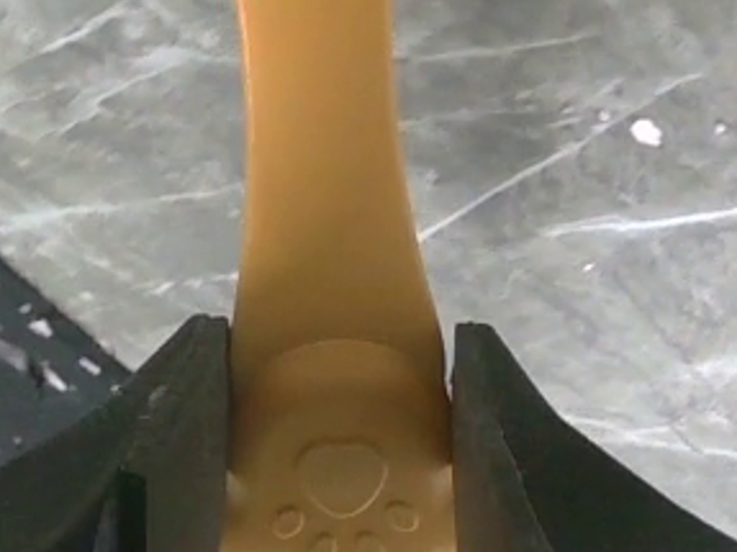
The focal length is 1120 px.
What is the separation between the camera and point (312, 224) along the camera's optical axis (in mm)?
135

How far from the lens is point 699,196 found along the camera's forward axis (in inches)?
9.56

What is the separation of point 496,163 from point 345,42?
112 millimetres

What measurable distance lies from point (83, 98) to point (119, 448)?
0.137 m

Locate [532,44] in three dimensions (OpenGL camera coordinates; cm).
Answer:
(3.2, 4.5, -21.5)

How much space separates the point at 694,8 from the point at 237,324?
0.120m

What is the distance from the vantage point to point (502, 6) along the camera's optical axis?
209mm

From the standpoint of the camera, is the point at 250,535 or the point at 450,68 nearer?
the point at 250,535

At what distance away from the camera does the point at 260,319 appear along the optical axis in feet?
0.460

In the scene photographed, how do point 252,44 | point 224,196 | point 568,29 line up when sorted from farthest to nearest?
point 224,196, point 568,29, point 252,44

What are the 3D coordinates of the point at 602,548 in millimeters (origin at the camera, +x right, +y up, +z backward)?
(16, -18, -75)

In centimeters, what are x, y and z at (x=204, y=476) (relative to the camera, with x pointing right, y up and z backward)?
(-1.5, -1.9, -10.6)

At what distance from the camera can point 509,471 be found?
9.2cm

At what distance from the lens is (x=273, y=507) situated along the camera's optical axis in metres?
0.143

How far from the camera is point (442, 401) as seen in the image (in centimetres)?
14.4

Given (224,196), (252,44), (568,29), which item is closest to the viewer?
(252,44)

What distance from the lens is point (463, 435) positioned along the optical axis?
10.1 centimetres

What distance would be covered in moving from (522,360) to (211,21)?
11.8 centimetres

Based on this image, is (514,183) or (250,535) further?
(514,183)

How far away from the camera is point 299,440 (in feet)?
0.460

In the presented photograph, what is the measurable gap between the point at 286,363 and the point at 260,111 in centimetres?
3.2

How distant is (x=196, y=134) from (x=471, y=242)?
0.216ft
